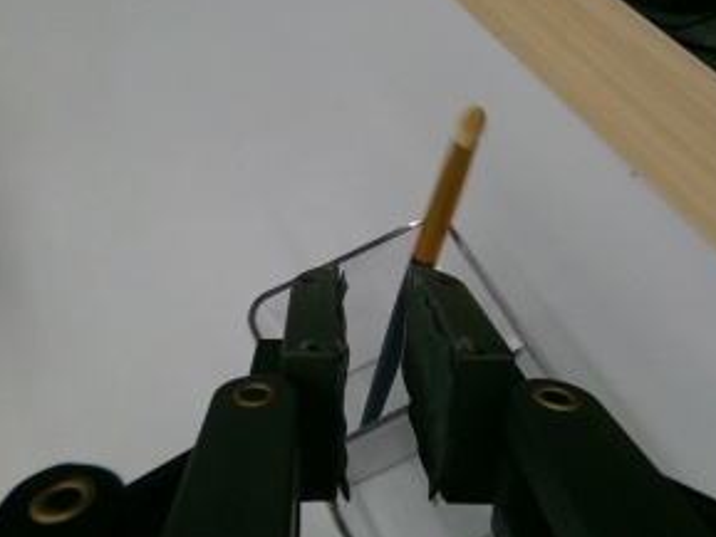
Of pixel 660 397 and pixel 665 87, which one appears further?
pixel 665 87

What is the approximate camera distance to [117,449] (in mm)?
227

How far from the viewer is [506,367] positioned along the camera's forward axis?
0.08 m

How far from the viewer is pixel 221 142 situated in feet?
0.97

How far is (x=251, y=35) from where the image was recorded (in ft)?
1.09

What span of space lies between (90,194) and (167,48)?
111mm

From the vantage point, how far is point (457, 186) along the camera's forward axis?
0.14 m

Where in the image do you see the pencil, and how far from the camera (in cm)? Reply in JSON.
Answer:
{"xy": [444, 189], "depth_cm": 13.9}

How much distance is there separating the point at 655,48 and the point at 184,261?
12.25 inches

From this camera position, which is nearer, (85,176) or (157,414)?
(157,414)

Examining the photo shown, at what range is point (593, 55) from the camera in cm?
34.4

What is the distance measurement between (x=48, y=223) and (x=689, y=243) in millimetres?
323

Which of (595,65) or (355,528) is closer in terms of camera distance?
(355,528)

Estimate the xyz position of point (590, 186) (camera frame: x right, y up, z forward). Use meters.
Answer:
(0.113, 0.040, 0.272)

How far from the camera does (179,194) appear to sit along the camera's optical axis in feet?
0.93

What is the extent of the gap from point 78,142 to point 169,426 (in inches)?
7.15

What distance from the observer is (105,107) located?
31.4 cm

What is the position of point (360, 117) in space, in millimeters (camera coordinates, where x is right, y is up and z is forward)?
(1, 83, 297)
